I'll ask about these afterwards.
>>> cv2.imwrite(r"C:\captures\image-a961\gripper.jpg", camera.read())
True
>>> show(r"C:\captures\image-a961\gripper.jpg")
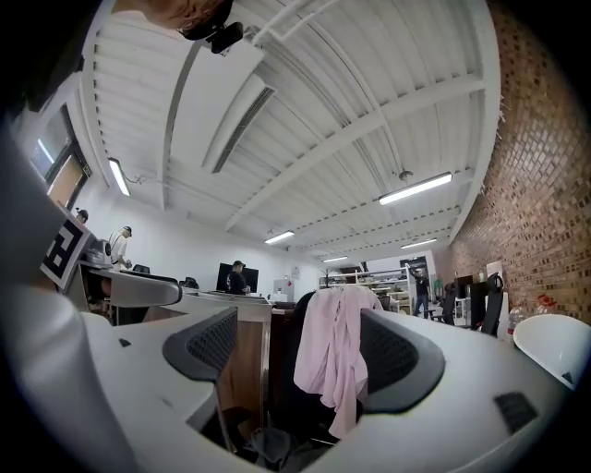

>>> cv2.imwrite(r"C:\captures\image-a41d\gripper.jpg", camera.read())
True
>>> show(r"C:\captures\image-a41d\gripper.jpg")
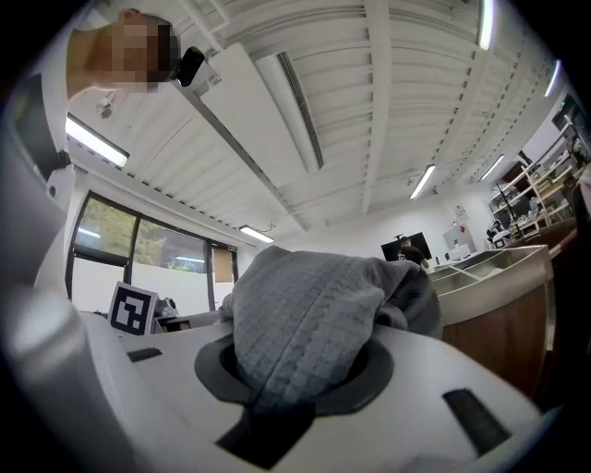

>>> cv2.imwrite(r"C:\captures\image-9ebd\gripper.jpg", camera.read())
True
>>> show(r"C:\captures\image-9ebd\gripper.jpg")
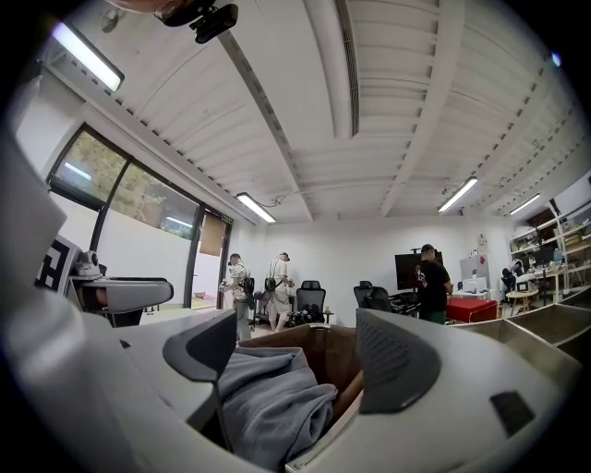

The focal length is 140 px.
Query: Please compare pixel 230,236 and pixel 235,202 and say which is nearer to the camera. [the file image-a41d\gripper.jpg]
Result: pixel 235,202
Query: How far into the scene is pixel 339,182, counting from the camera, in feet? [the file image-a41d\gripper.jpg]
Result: 8
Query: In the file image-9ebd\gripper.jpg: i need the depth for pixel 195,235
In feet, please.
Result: 8
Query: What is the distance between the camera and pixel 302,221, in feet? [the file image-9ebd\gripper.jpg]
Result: 12
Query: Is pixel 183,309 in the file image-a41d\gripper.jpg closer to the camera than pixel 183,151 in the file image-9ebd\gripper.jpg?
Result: No
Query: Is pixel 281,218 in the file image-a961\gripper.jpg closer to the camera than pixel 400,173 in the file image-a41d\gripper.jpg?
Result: No
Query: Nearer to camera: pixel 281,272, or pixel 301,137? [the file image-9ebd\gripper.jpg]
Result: pixel 301,137
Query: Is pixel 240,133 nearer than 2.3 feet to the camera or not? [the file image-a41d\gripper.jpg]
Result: No
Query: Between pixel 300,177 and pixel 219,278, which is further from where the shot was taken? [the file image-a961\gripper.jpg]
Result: pixel 219,278
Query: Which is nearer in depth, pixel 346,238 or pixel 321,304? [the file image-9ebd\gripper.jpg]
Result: pixel 321,304
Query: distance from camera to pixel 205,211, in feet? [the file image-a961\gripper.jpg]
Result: 11
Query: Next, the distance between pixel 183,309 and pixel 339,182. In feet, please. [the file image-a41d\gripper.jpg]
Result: 13
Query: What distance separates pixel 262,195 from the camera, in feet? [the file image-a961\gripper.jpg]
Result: 8
